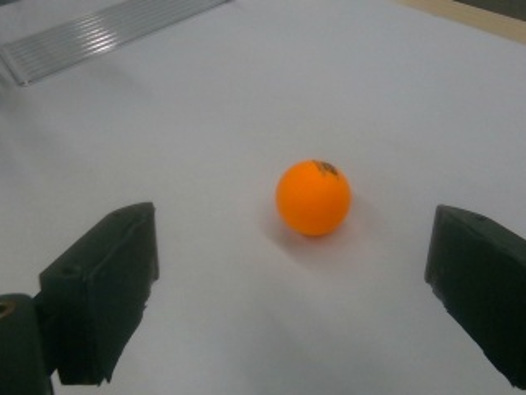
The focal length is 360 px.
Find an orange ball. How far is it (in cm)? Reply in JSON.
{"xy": [313, 198], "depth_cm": 17.6}
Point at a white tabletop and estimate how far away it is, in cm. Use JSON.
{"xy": [419, 106], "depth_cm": 27.2}
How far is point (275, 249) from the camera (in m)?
0.199
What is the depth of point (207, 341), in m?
0.169
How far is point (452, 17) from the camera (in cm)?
38.6
